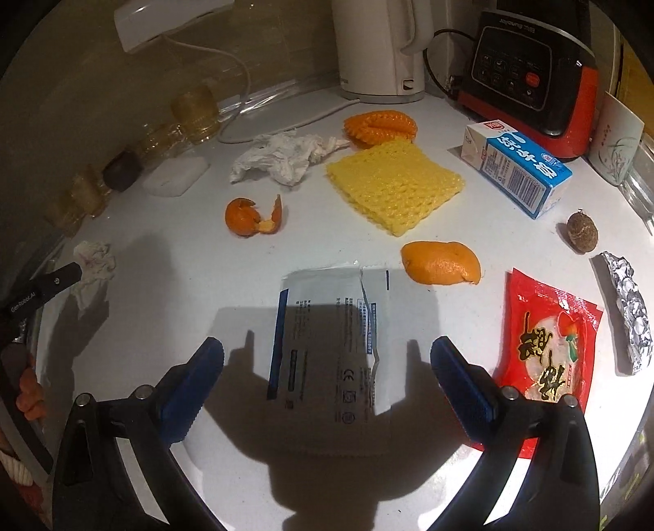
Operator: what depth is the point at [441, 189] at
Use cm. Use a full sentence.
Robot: From the viewpoint of this photo, the point at [441, 189] is 18.0cm away.
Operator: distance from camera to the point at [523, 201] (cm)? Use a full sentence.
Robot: The z-distance from the camera to the point at [523, 201] is 16.8cm.
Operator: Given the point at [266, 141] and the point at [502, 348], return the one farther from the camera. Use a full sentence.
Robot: Of the point at [266, 141] and the point at [502, 348], the one sitting further away is the point at [266, 141].
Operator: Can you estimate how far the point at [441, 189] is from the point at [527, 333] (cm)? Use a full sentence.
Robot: The actual distance between the point at [527, 333] and the point at [441, 189] is close to 12.6cm.
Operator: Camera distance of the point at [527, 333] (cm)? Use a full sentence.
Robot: The camera's distance to the point at [527, 333] comes out to 11.4cm.
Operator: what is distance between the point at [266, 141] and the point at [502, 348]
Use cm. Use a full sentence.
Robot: The real-world distance between the point at [266, 141] and the point at [502, 348] is approximately 30.2cm.
